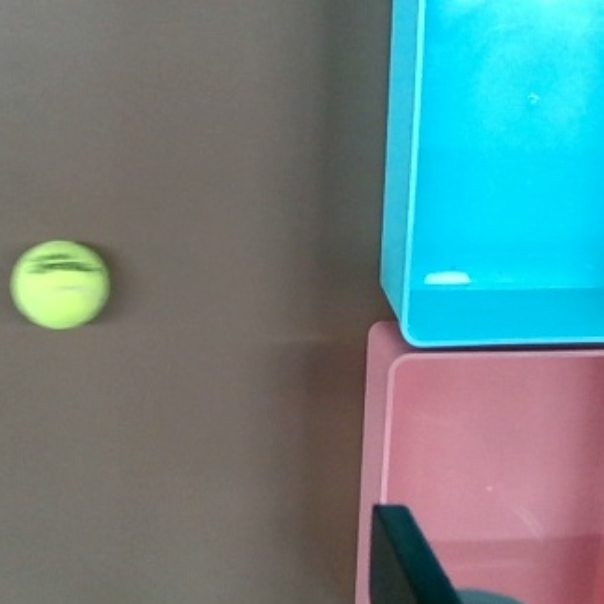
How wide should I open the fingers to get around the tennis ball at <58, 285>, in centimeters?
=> 7.5 cm
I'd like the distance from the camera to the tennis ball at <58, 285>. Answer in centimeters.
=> 53.5 cm
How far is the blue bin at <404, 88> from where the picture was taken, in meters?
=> 0.484 m
